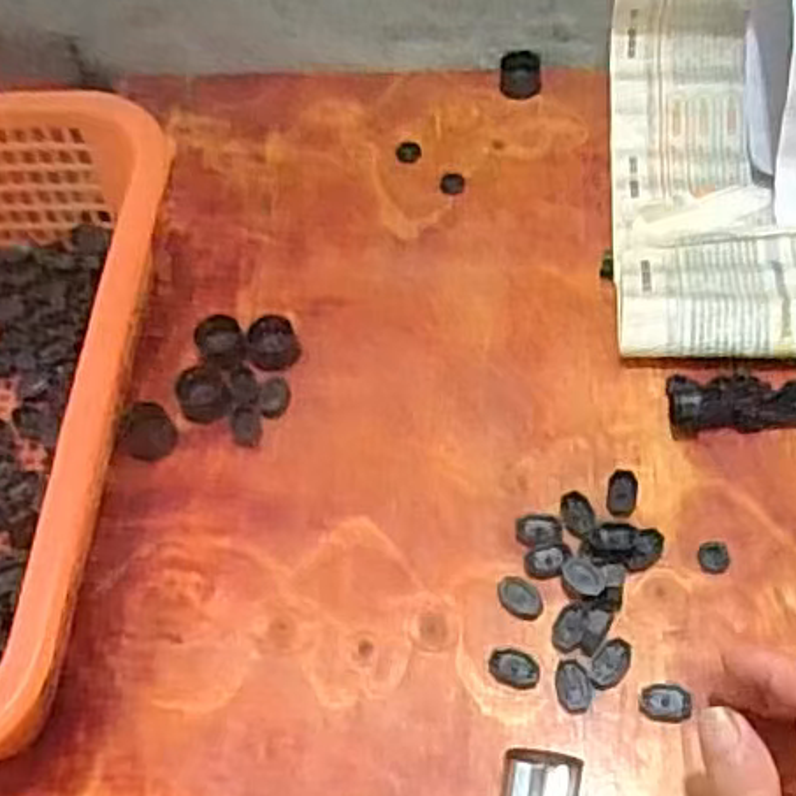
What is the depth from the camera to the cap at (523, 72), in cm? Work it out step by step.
Opposite edges: (520, 49), (520, 100)
True size across the line of sight ≈ 3.1 cm
Apparent size = 100 - 49 = 51 px
Focal length ≈ 1050 px
Depth = focal length · true size / apparent size = 1050 · 3.1 / 51 = 63.8 cm
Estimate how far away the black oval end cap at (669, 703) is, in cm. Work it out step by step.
Opposite edges: (638, 703), (693, 703)
True size across the line of sight ≈ 2.3 cm
Apparent size = 693 - 638 = 55 px
Depth = focal length · true size / apparent size = 1050 · 2.3 / 55 = 43.9 cm
